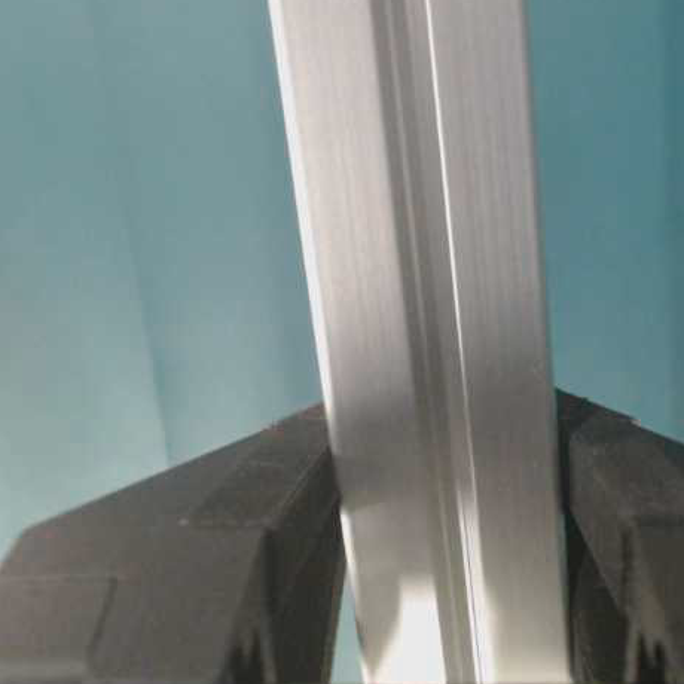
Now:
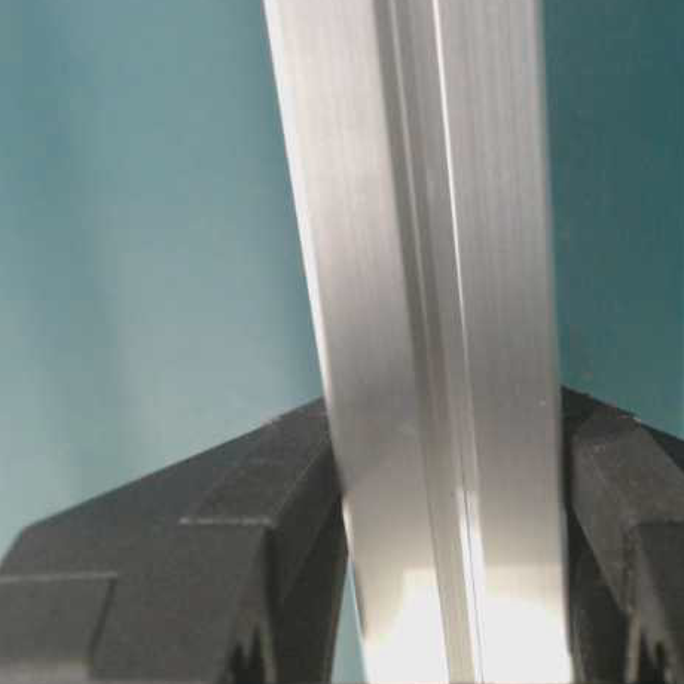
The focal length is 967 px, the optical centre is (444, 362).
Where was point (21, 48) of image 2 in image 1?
[272, 112]
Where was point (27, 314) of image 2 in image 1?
[263, 237]
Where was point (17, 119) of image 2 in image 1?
[267, 143]
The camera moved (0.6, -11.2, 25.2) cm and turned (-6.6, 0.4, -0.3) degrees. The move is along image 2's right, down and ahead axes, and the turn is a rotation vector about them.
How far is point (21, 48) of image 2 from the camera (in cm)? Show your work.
Match in image 1: (272, 112)
Lens distortion: small
Without the rotation = (272, 112) rotated by (6.6, -0.4, 0.3) degrees = (260, -12)
Parallax in x = 260 - 21 = 239 px
Pixels from centre = 260 - 444 = -184 px
Depth = (focal length × move right - pixels from centre × move ahead) / parallax = (967 × 0.6 - (-184) × 25.2) / 239 = (580.2 - (-4636.8)) / 239 = 5217 / 239 = 21.8 cm
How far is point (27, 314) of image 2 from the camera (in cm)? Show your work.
Match in image 1: (263, 237)
Lens distortion: small
Without the rotation = (263, 237) rotated by (6.6, -0.4, 0.3) degrees = (253, 120)
Parallax in x = 253 - 27 = 226 px
Pixels from centre = 253 - 444 = -191 px
Depth = (focal length × move right - pixels from centre × move ahead) / parallax = (967 × 0.6 - (-191) × 25.2) / 226 = (580.2 - (-4813.2)) / 226 = 5393.4 / 226 = 23.9 cm
